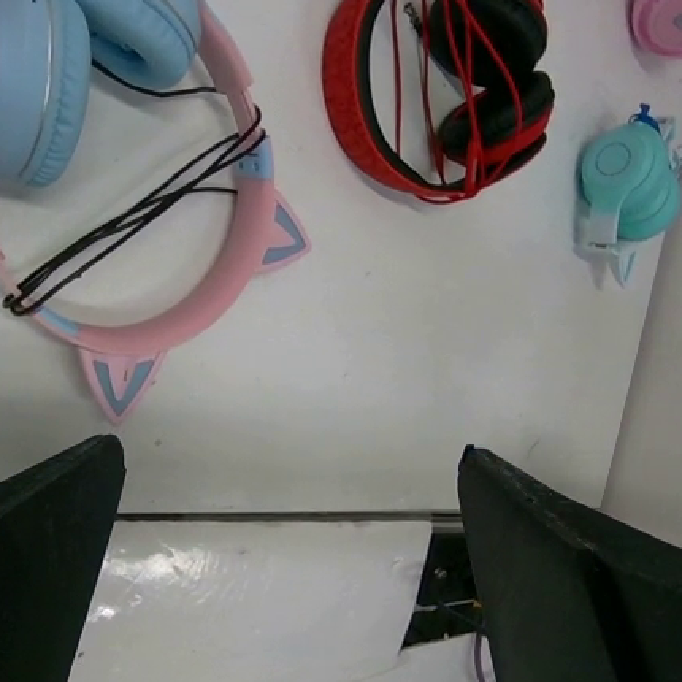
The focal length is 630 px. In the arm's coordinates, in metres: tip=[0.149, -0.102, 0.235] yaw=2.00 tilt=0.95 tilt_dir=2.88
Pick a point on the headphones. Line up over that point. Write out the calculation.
Headphones: pixel (0, 67)
Where the gripper would land: (4, 350)
Gap right in the picture ≈ -0.013 m
Gap up in the picture ≈ 0.117 m
Picture right, in the arm's axes = (cos(yaw), sin(yaw)) = (cos(2.00), sin(2.00)) = (-0.416, 0.909)
Picture up, in the arm's axes = (-sin(yaw), cos(yaw)) = (-0.909, -0.416)
Move = gap right · picture right + gap up · picture up = -0.013 · (-0.416, 0.909) + 0.117 · (-0.909, -0.416) = (-0.101, -0.060) m
Goal = tip + move = (0.149, -0.102) + (-0.101, -0.060) = (0.048, -0.162) m
Distance to move = √((-0.101)² + (-0.060)²) = 0.117 m
Lined up before moving (within 0.02 m)? 0.117 ≥ 0.02, so no
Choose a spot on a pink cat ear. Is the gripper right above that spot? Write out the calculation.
Pink cat ear: pixel (119, 381)
Where the gripper would land: (4, 350)
Gap right in the picture ≈ 0.051 m
Gap up in the picture ≈ -0.020 m
Picture right, in the arm's axes = (cos(yaw), sin(yaw)) = (cos(2.00), sin(2.00)) = (-0.416, 0.909)
Picture up, in the arm's axes = (-sin(yaw), cos(yaw)) = (-0.909, -0.416)
Move = gap right · picture right + gap up · picture up = 0.051 · (-0.416, 0.909) + (-0.020) · (-0.909, -0.416) = (-0.003, 0.055) m
Goal = tip + move = (0.149, -0.102) + (-0.003, 0.055) = (0.146, -0.047) m
Distance to move = √((-0.003)² + 0.055²) = 0.055 m
Lined up (within 0.02 m)? 0.055 ≥ 0.02, so no
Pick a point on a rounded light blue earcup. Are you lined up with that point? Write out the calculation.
Rounded light blue earcup: pixel (32, 130)
Where the gripper would land: (4, 350)
Gap right in the picture ≈ -0.001 m
Gap up in the picture ≈ 0.096 m
Picture right, in the arm's axes = (cos(yaw), sin(yaw)) = (cos(2.00), sin(2.00)) = (-0.416, 0.909)
Picture up, in the arm's axes = (-sin(yaw), cos(yaw)) = (-0.909, -0.416)
Move = gap right · picture right + gap up · picture up = -0.001 · (-0.416, 0.909) + 0.096 · (-0.909, -0.416) = (-0.087, -0.041) m
Goal = tip + move = (0.149, -0.102) + (-0.087, -0.041) = (0.062, -0.143) m
Distance to move = √((-0.087)² + (-0.041)²) = 0.096 m
Lined up (within 0.02 m)? 0.096 ≥ 0.02, so no
